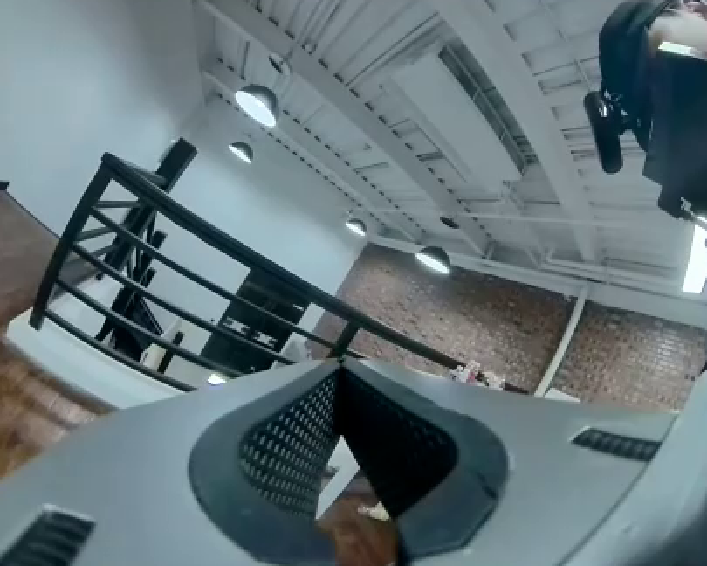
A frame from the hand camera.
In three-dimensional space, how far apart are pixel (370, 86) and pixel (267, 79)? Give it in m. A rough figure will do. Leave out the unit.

1.9

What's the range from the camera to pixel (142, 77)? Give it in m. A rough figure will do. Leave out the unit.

1.8

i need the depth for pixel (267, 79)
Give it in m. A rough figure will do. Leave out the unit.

3.1

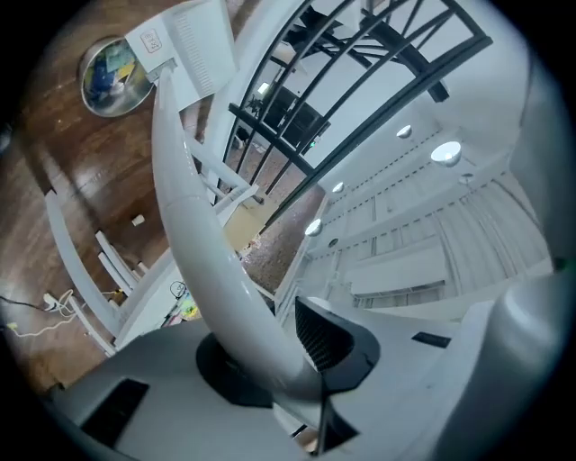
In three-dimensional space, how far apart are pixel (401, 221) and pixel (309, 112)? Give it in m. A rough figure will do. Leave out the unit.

4.7

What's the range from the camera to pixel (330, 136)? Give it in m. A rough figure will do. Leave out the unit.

4.7

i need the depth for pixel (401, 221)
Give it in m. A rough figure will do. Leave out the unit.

2.4

